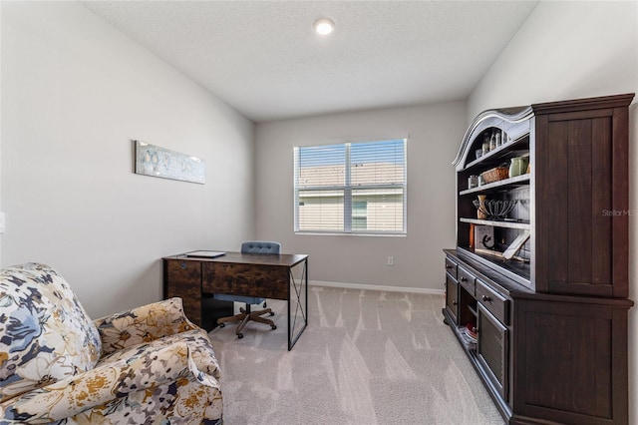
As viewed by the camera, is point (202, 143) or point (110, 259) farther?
point (202, 143)

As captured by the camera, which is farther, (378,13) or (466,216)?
(466,216)

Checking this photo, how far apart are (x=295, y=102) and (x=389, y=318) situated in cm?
310

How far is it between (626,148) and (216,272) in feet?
9.70

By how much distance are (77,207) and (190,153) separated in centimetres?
133

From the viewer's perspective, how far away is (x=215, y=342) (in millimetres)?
2439

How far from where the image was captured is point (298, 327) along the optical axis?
2.70 meters

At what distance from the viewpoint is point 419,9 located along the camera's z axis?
6.49ft

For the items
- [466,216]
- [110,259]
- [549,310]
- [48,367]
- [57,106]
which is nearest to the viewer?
[48,367]

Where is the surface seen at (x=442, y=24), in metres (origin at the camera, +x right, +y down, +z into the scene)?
(1.03, -1.57, 2.14)

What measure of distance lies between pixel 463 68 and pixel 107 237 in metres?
3.87

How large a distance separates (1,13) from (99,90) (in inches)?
23.1

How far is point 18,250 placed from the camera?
5.32ft

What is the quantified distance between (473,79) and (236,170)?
3.38m

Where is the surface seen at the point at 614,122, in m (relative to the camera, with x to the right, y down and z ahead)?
(1.46, -0.45, 1.26)

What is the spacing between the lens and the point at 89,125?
2006 mm

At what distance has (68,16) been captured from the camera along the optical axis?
1.88 meters

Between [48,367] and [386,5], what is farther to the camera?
[386,5]

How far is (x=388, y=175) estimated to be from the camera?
3979 millimetres

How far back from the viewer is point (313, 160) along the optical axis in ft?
14.1

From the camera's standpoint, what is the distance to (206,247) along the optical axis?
332cm

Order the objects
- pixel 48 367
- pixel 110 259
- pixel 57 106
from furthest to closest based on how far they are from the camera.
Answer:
pixel 110 259
pixel 57 106
pixel 48 367

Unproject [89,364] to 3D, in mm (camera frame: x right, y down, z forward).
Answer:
(-1117, 739, 1243)
